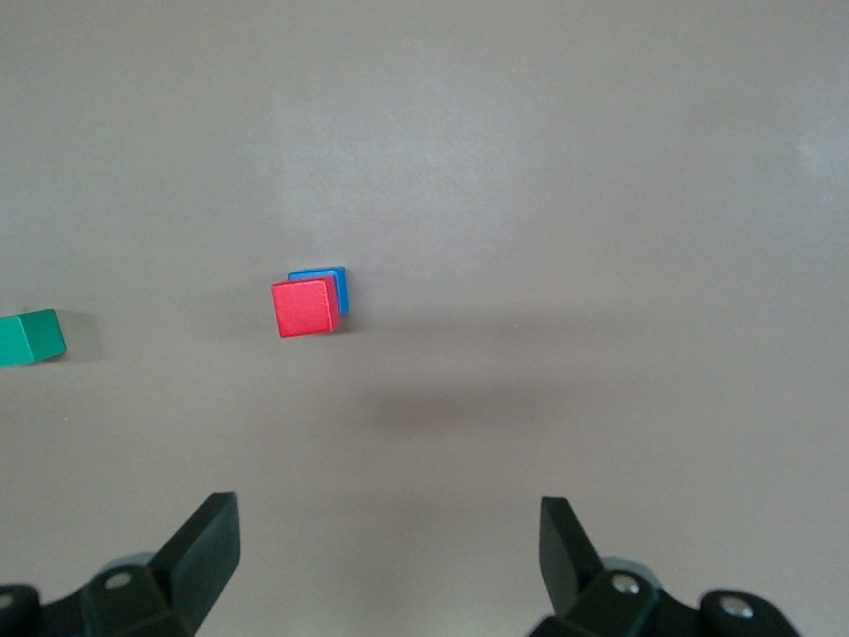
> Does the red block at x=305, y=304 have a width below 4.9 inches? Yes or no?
Yes
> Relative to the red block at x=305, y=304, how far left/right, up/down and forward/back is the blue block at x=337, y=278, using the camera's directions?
0.7 inches to the right; 1.1 inches up; 2.2 inches forward
